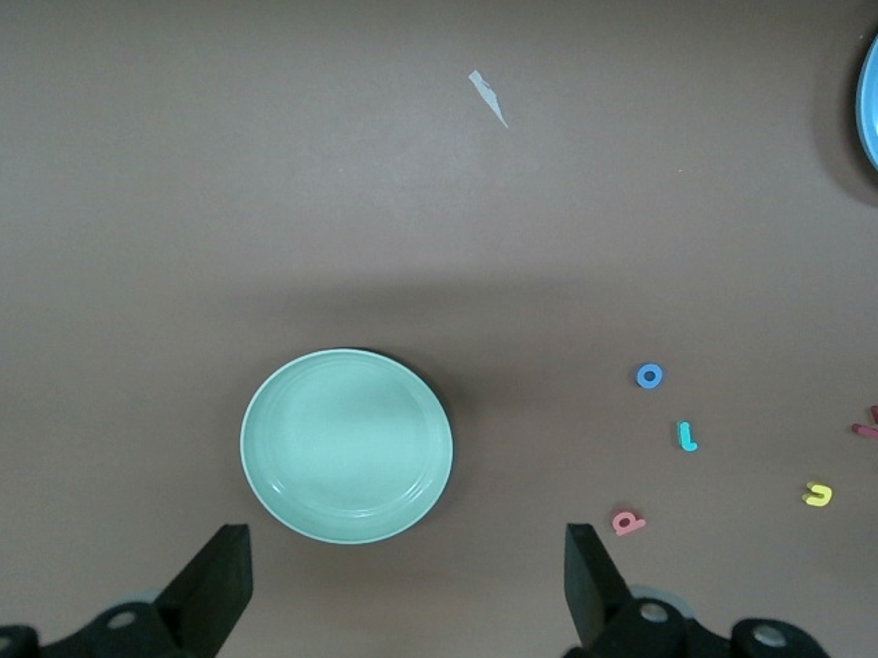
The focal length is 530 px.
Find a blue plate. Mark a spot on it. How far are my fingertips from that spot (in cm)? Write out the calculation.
Where the fingertips would meet: at (410, 535), depth ≈ 16.4 cm
Blue plate: at (346, 432), depth ≈ 51.3 cm
Ahead = object depth - fingertip depth = 51.3 - 16.4 = 34.9 cm
Right of the fingertips ≈ -8.3 cm
Down from the fingertips ≈ 3.2 cm
Distance = sqrt(ahead^2 + right^2 + down^2) = sqrt(34.9^2 + (-8.3)^2 + 3.2^2) = 36.0 cm
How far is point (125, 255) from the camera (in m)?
0.479
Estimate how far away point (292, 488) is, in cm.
52.0
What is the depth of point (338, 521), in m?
0.525
